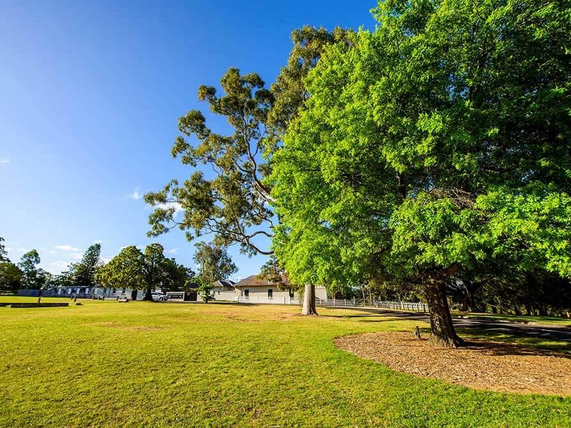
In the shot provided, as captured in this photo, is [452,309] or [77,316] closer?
[77,316]

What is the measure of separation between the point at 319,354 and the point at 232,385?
159 inches

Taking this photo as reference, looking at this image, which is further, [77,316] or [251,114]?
[251,114]

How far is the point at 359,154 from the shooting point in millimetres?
9703

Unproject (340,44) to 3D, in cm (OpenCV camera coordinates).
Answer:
(240, -757, 1278)

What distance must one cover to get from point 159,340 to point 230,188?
16.9m

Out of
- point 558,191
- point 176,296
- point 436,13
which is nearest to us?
point 558,191

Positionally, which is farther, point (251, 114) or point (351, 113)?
point (251, 114)

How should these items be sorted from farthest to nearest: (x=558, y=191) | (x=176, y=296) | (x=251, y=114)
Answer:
(x=176, y=296), (x=251, y=114), (x=558, y=191)

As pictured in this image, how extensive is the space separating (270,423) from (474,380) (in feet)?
18.6

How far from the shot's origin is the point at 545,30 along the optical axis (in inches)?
304

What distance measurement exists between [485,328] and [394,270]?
12.6 metres

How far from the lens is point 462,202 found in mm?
8493

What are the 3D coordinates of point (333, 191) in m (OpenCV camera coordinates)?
(1.71, -0.81, 10.30)

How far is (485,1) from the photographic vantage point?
784cm

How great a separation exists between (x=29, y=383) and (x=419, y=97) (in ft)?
40.8

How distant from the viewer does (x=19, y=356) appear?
306 inches

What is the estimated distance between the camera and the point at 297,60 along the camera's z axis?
2390cm

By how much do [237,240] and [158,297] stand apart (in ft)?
112

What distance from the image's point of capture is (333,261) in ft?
31.5

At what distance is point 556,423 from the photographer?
505 centimetres

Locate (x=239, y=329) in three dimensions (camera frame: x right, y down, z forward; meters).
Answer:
(-2.36, 5.83, 14.31)

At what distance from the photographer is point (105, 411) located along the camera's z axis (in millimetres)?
4830
